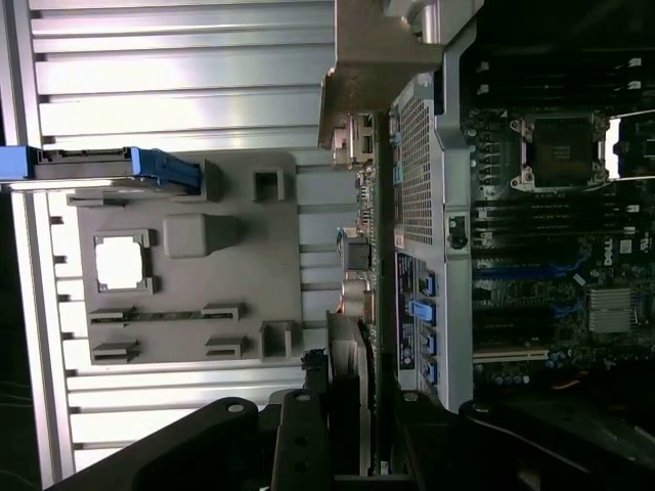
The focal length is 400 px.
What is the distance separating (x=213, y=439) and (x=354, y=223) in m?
0.331

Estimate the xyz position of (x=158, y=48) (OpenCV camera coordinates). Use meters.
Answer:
(-0.166, -0.199, 0.393)

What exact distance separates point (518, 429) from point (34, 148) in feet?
0.968

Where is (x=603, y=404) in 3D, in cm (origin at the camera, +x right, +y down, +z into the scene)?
(24.5, 13.6, 35.2)

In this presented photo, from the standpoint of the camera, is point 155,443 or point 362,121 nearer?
point 155,443

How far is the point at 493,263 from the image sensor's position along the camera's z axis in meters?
0.396

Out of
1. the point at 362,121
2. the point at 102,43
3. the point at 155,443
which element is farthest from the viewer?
the point at 102,43

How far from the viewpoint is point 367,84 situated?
103 mm

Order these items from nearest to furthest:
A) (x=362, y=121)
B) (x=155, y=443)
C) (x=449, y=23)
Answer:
(x=155, y=443) < (x=362, y=121) < (x=449, y=23)

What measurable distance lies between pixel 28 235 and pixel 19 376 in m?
1.229

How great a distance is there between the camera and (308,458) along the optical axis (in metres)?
0.078

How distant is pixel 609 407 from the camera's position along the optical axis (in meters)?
0.348

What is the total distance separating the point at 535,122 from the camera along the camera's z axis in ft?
1.264

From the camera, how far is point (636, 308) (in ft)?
1.324

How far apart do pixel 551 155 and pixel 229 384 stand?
0.397 meters

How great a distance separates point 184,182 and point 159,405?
0.249 meters

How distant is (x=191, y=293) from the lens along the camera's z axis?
40.8 centimetres

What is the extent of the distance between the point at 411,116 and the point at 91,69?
0.320 meters

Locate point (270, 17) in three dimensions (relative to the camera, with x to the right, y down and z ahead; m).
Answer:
(-0.054, -0.227, 0.390)

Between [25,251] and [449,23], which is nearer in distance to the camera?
[449,23]

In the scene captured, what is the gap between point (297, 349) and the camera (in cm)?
41.3

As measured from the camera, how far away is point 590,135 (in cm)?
38.7

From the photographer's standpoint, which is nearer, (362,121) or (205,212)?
(362,121)
